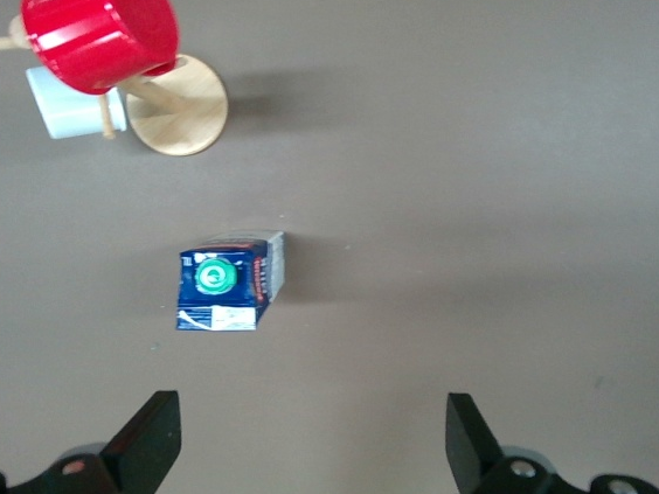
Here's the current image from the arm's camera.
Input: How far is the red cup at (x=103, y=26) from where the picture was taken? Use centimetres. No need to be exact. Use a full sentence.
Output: The red cup at (x=103, y=26) sits 28 centimetres from the camera.
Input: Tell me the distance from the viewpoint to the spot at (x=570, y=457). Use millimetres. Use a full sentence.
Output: The spot at (x=570, y=457) is at a depth of 648 millimetres.
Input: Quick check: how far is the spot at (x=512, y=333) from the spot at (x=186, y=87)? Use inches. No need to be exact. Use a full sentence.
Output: The spot at (x=186, y=87) lies at a distance from the spot at (x=512, y=333) of about 21 inches.
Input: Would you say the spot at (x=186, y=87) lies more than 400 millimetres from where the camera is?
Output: yes
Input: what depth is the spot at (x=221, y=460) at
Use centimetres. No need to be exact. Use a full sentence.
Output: The range from the camera to the spot at (x=221, y=460) is 66 centimetres.
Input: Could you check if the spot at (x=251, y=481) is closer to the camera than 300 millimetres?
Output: no
